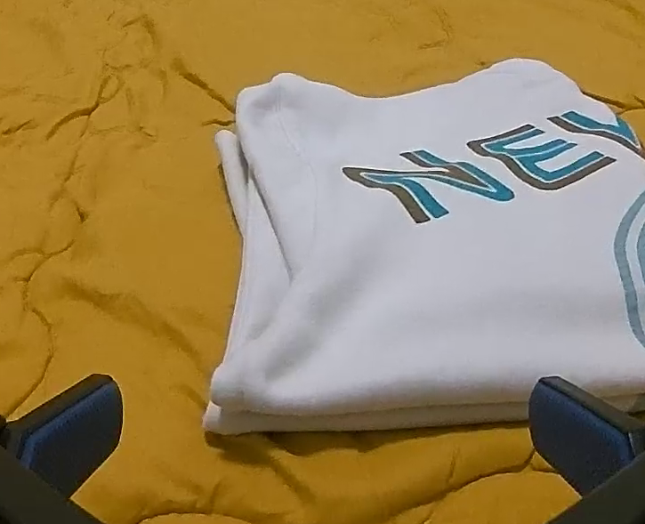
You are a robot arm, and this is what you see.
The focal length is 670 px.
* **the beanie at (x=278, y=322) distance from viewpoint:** not in frame
* **mustard-yellow quilt position in the image:** (x=11, y=93)
* **sensor-to-white T-shirt at (x=455, y=253) distance:** 27.8 cm
